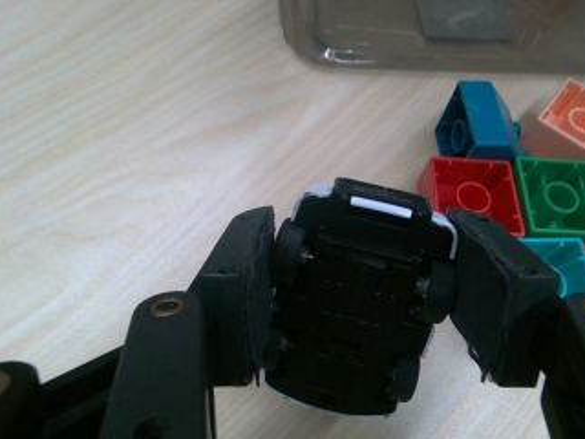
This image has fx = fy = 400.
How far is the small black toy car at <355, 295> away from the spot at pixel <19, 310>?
Around 5 in.
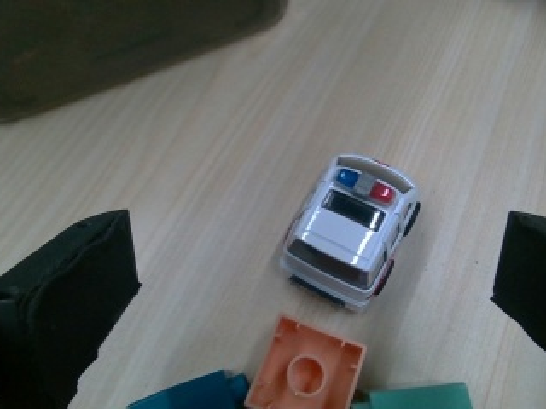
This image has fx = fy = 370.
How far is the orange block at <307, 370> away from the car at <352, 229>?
Around 2 in.
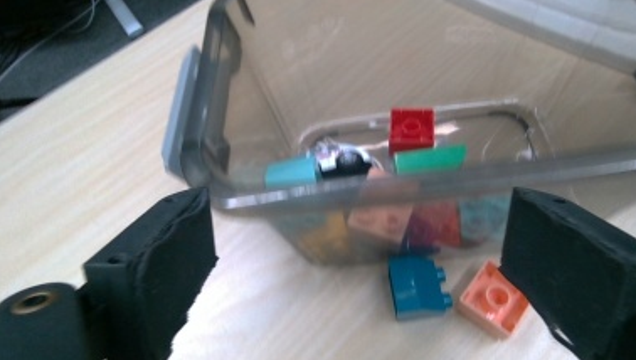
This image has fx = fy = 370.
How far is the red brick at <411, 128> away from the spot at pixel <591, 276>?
Around 8 in.
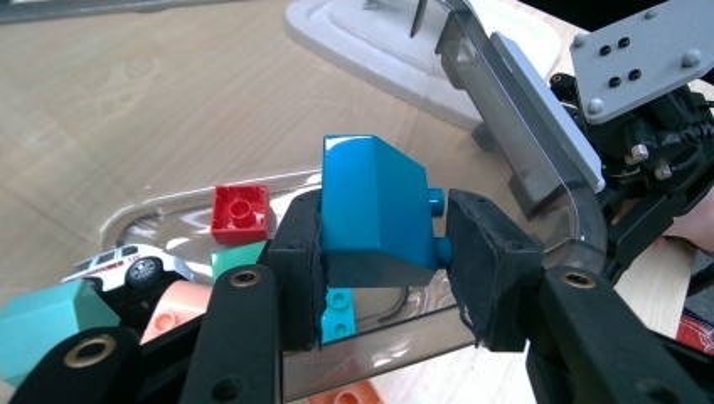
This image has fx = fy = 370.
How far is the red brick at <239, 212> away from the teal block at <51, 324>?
Around 4 in.
